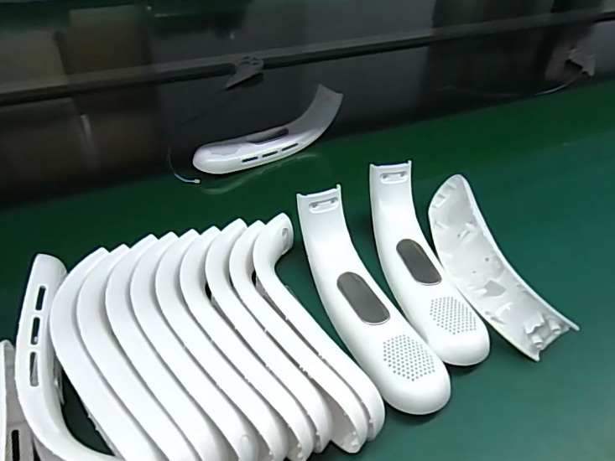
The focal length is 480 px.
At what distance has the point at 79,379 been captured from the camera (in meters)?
0.28

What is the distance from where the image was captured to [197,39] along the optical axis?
137.1 centimetres

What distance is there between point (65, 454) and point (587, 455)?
1.058ft

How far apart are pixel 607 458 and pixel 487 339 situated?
4.03 inches

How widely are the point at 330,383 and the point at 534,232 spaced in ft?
1.07

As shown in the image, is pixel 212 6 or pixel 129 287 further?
pixel 212 6

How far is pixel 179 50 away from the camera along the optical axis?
1.39 meters

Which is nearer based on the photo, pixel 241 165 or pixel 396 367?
pixel 396 367

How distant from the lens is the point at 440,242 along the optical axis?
459mm

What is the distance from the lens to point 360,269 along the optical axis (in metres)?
0.41

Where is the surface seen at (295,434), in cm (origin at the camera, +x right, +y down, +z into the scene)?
(-0.7, 11.7, 27.5)

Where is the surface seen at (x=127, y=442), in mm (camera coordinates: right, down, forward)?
(-97, 114, 259)

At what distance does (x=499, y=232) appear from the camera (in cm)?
50.3

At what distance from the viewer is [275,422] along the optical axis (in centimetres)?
27.6

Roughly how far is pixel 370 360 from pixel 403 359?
0.078 feet

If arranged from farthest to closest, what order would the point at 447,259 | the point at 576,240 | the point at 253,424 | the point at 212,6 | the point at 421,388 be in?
the point at 212,6 → the point at 576,240 → the point at 447,259 → the point at 421,388 → the point at 253,424

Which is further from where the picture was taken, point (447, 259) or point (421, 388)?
point (447, 259)

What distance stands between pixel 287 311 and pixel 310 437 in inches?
3.43

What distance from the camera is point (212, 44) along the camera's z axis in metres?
1.39

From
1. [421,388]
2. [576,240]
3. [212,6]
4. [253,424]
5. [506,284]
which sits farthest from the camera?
[212,6]

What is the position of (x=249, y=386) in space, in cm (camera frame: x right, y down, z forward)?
(-3.5, 9.4, 28.8)

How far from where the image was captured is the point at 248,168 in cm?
56.8

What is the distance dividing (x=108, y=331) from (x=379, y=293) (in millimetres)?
204
